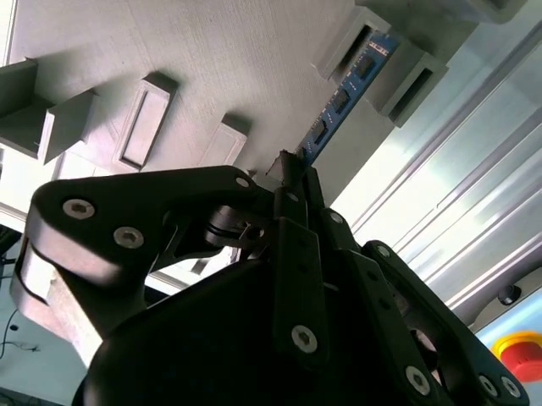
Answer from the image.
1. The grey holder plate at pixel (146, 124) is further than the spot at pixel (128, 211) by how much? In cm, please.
roughly 11.1 cm
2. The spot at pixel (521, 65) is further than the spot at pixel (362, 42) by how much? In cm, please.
roughly 3.0 cm
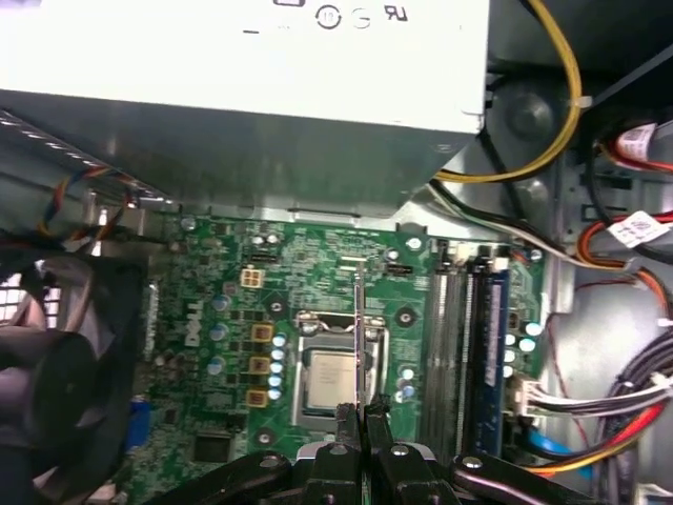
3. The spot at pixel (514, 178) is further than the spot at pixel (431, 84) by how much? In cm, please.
roughly 11.0 cm
